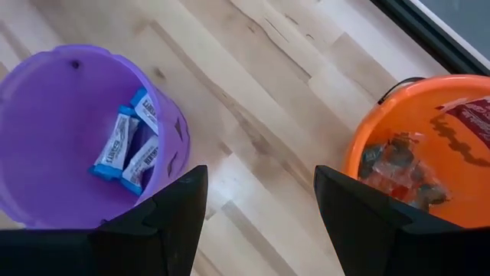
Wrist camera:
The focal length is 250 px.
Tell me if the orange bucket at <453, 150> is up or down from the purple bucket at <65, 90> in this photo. down
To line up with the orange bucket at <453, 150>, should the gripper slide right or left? right
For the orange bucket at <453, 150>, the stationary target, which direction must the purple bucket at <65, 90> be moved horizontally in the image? right
